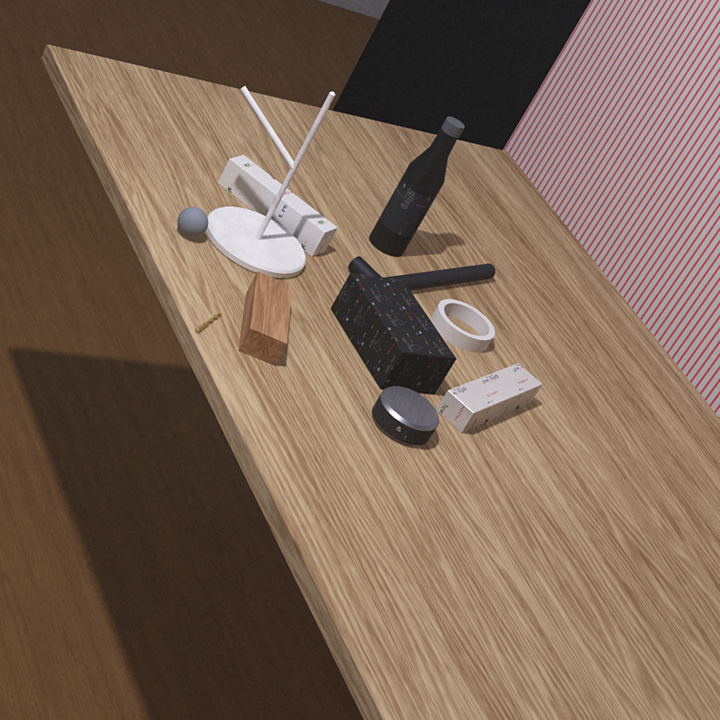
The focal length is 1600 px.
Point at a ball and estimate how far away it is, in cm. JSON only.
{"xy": [192, 222], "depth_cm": 220.2}
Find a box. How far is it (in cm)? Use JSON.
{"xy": [392, 333], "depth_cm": 213.8}
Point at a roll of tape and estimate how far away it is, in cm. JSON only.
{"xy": [458, 333], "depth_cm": 232.8}
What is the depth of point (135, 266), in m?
3.92
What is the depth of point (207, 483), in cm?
336.5
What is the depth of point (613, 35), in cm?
284.5
